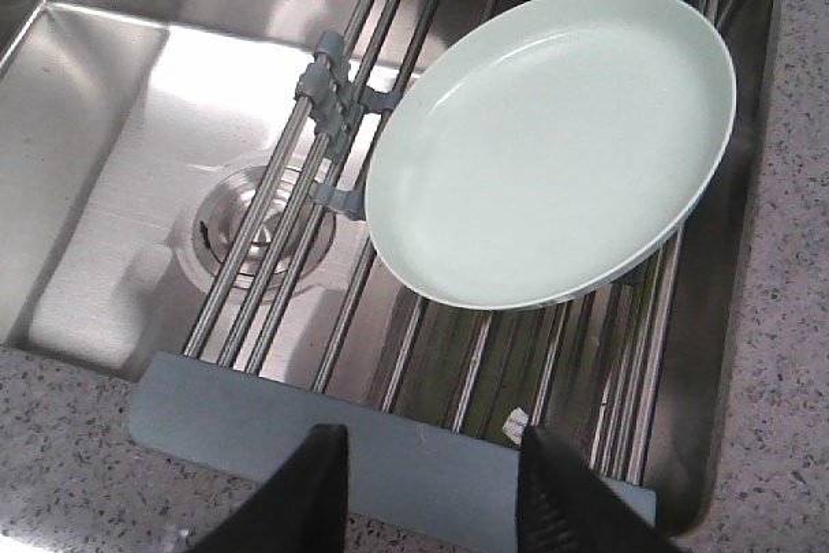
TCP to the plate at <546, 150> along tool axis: 0.251 metres.
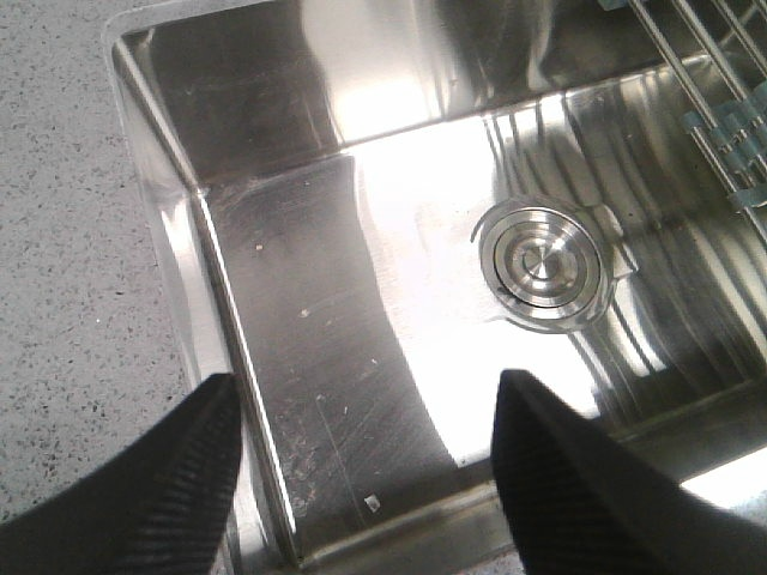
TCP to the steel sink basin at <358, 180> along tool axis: 0.425 metres.
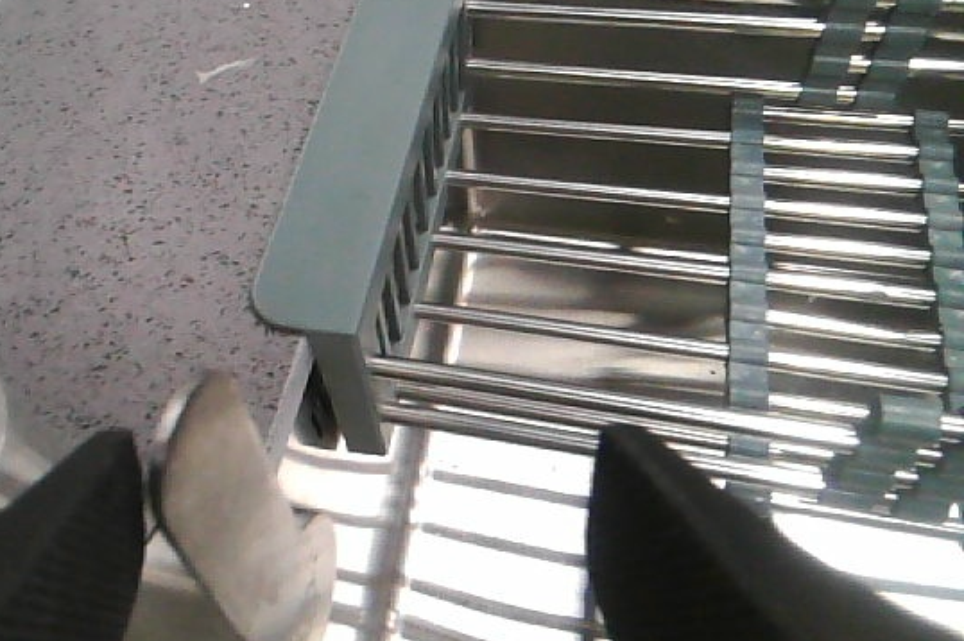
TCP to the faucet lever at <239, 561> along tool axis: 0.006 metres.
